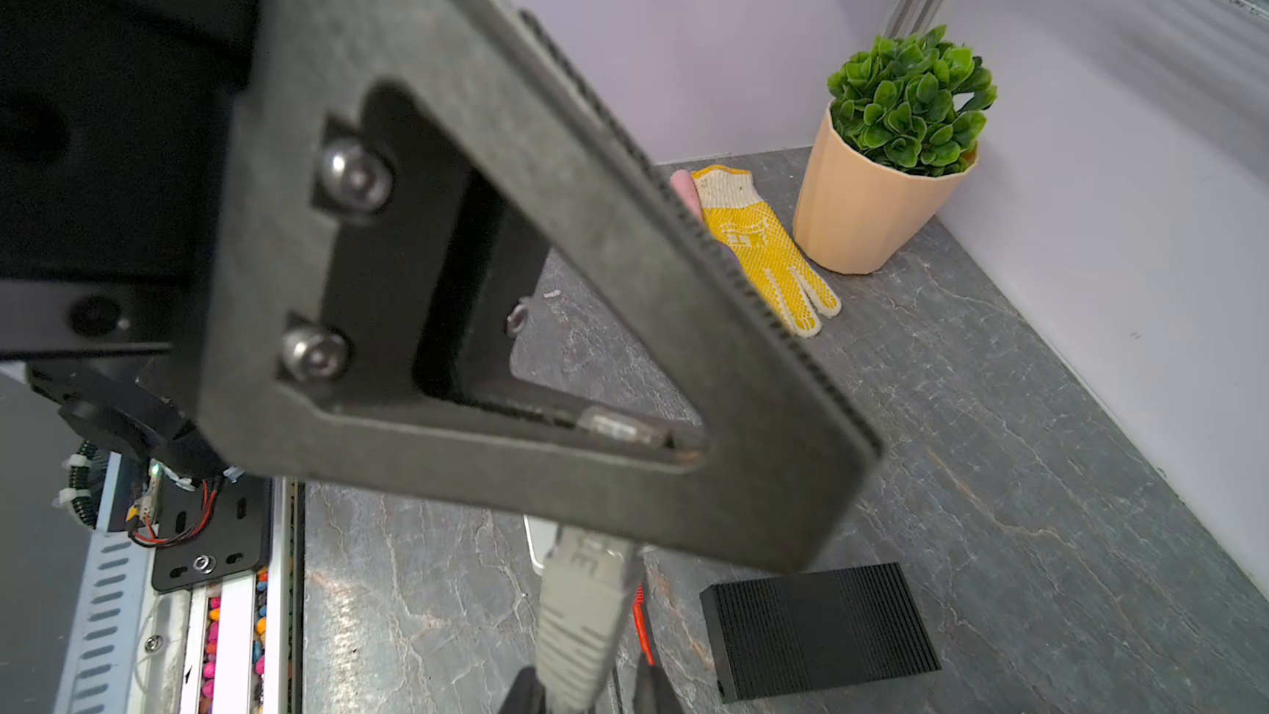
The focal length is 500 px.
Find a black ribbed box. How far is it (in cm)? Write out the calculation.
Pixel: (809, 632)
Edges: (711, 645), (919, 615)
Apparent size = √((919 − 711)² + (645 − 615)²) = 210 px
Real size ≈ 14.3 cm
Depth = focal length × real size ÷ apparent size = 500 × 14.3 ÷ 210 = 34.0 cm
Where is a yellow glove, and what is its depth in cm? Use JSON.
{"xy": [740, 218], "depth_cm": 55.3}
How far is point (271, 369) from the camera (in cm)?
6.1
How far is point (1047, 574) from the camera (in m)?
0.38
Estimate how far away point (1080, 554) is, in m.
0.39
